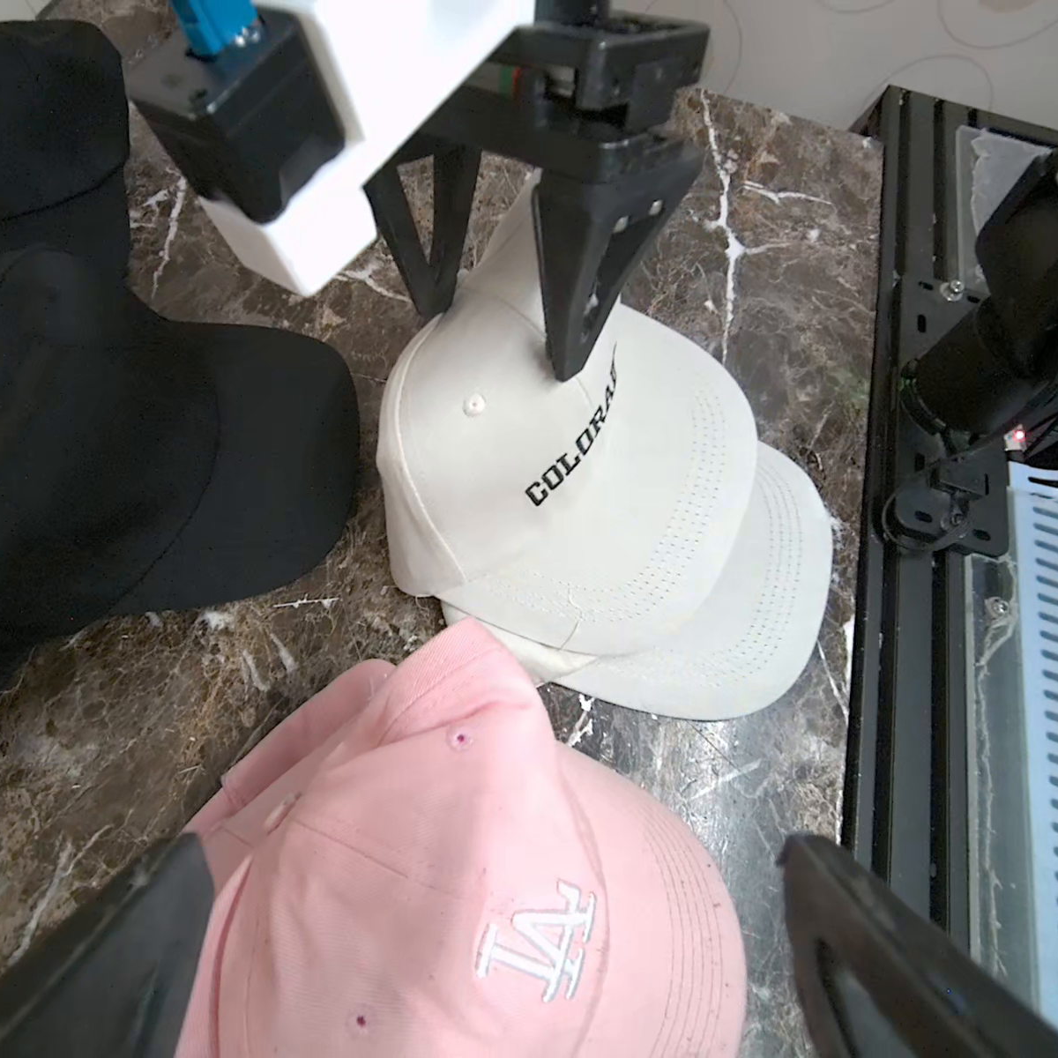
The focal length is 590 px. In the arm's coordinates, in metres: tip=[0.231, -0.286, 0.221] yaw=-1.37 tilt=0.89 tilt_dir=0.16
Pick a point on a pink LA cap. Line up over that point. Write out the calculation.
Pink LA cap: pixel (465, 897)
Where the gripper would land: (477, 836)
Offset right in the image: about -0.003 m
Offset up in the image: about -0.015 m
Image right, in the arm's axes = (cos(yaw), sin(yaw)) = (cos(-1.37), sin(-1.37)) = (0.199, -0.980)
Image up, in the arm's axes = (-sin(yaw), cos(yaw)) = (0.980, 0.199)
Move = offset right * image right + offset up * image up = -0.003 * (0.199, -0.980) + (-0.015) * (0.980, 0.199) = (-0.015, 0.000) m
Goal = tip + move = (0.231, -0.286) + (-0.015, 0.000) = (0.216, -0.286) m
Length of the move = sqrt((-0.015)^2 + 0.000^2) = 0.015 m
Lined up already (within 0.02 m)? 0.015 < 0.02, so yes
